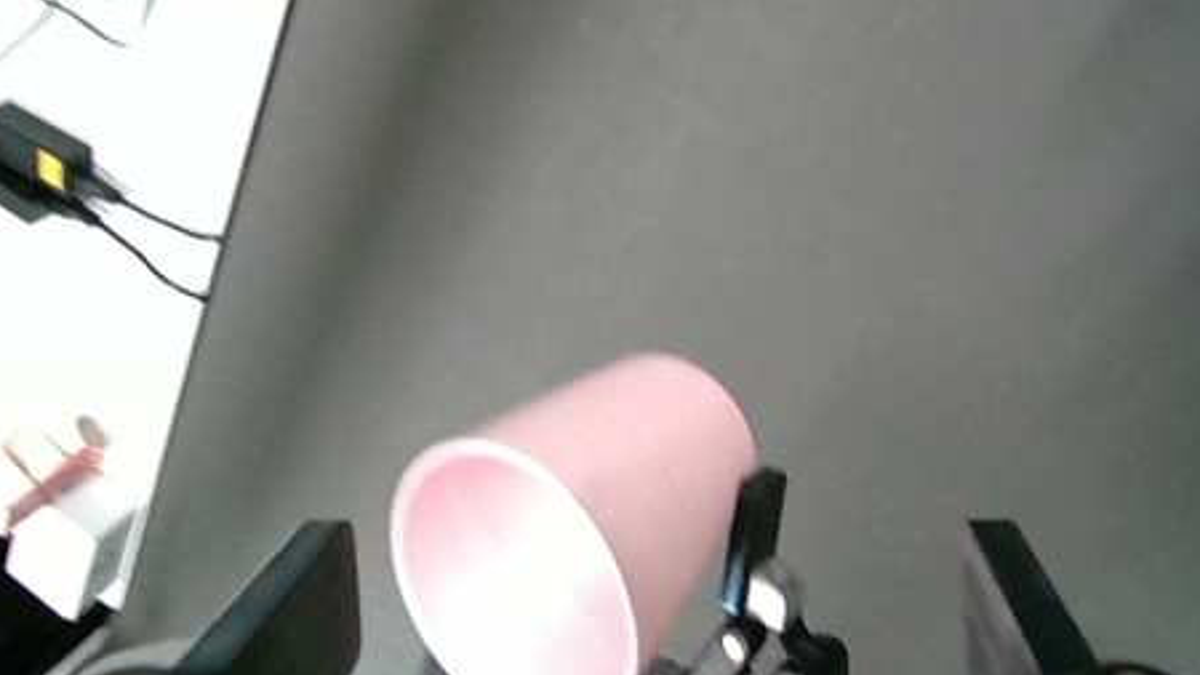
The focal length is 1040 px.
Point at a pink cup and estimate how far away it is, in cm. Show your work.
Location: (561, 617)
Edges: (439, 443), (689, 601)
Span in the image = sqrt((689 - 439)^2 + (601 - 443)^2) = 296 px
True span ≈ 7.2 cm
Distance from the camera = focal length * true span / span in the image = 1040 * 7.2 / 296 = 25.3 cm
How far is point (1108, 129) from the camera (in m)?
0.59
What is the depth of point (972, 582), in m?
0.14
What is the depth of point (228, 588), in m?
1.05
